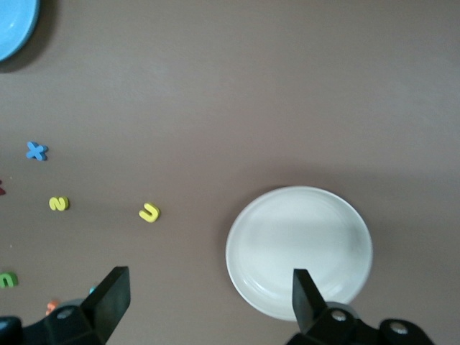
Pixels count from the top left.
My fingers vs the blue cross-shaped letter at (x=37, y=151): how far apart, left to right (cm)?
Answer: left 26.7
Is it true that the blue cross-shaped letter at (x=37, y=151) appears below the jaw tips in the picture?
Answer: no
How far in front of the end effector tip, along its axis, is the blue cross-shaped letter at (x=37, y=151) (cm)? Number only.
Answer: 24.6
